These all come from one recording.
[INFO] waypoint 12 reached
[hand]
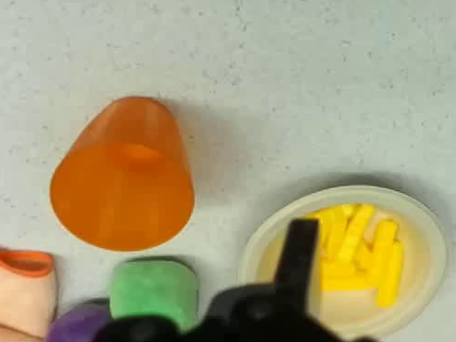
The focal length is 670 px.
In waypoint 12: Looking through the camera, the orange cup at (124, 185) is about 0.465 metres away.
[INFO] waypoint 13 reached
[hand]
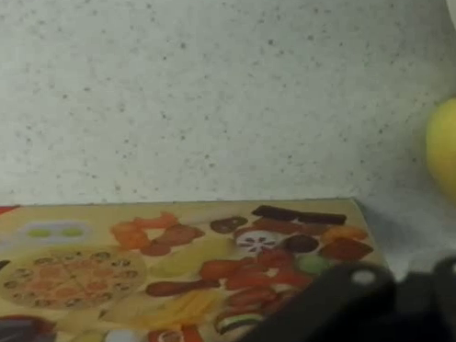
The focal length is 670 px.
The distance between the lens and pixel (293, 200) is 0.345 metres.
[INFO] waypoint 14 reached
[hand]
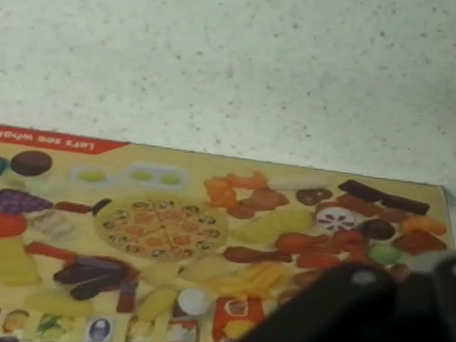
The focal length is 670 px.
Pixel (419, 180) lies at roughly 0.338 metres from the camera.
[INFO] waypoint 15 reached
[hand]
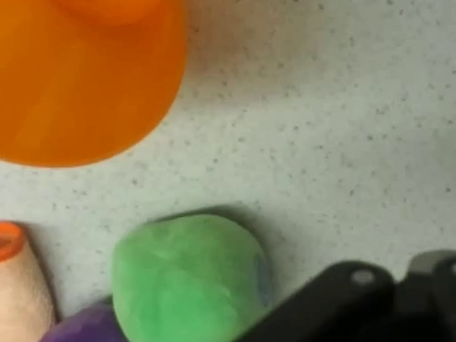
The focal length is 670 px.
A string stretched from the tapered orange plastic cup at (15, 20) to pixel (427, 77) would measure 0.152 metres.
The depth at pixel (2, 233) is 0.316 metres.
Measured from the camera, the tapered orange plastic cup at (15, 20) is 0.242 metres away.
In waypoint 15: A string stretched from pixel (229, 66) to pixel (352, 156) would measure 0.065 metres.
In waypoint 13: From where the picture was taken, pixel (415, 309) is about 0.119 metres away.
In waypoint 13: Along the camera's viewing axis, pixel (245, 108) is 0.308 metres out.
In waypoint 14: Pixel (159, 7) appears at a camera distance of 0.276 metres.
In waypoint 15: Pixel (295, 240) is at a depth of 0.313 metres.
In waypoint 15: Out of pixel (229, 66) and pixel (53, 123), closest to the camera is pixel (53, 123).
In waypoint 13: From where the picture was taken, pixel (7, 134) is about 0.299 metres away.
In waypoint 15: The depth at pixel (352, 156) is 0.287 metres.
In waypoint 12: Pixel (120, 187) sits 0.464 metres from the camera.
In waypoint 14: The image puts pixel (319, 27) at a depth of 0.275 metres.
